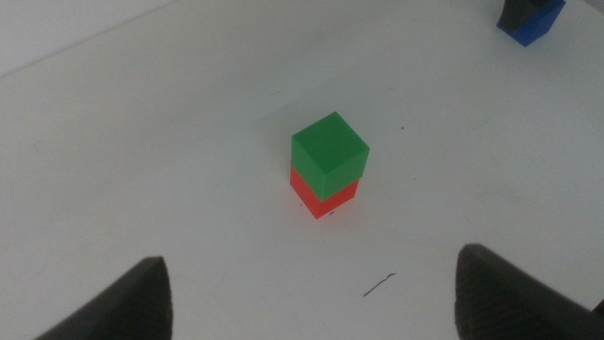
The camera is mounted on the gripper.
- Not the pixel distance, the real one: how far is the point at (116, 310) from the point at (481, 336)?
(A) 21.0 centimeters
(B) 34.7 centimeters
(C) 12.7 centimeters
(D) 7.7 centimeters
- D
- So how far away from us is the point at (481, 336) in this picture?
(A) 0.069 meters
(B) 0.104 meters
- B
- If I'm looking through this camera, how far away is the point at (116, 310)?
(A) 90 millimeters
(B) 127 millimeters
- A
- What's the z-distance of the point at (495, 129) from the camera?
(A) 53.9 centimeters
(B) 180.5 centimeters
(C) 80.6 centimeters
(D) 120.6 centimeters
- A
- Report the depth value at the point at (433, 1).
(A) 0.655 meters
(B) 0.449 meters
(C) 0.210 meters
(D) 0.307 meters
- A
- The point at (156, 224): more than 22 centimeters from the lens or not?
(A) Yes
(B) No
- A
